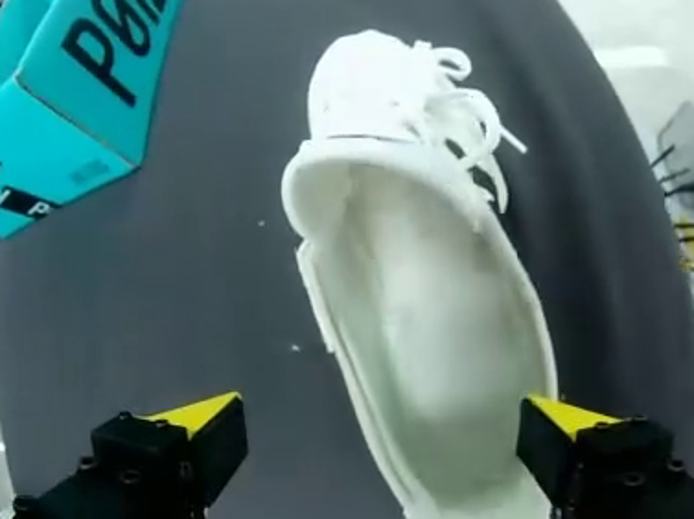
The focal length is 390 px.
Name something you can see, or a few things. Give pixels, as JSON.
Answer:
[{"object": "shoebox", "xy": [56, 78]}, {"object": "shoe", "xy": [422, 326]}]

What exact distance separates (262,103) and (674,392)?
37.1 cm

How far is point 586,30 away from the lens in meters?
1.051

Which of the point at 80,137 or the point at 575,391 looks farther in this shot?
the point at 80,137

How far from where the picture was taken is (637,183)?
209 mm

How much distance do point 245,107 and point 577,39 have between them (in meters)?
0.285

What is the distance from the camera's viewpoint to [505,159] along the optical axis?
23.6 cm

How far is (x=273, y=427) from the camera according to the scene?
0.231 metres

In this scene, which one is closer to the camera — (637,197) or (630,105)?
(637,197)

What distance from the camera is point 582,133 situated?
22.7 centimetres

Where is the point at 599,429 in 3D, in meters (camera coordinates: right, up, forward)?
(0.054, -0.038, 0.066)

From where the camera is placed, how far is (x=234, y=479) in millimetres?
228

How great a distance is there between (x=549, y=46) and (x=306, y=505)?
383mm

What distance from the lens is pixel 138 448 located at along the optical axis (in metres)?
0.064

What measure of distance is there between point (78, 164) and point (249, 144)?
163 mm

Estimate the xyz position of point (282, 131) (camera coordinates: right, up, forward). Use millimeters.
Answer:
(-50, 96, 282)

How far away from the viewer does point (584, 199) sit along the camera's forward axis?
217mm

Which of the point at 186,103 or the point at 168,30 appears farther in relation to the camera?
the point at 168,30
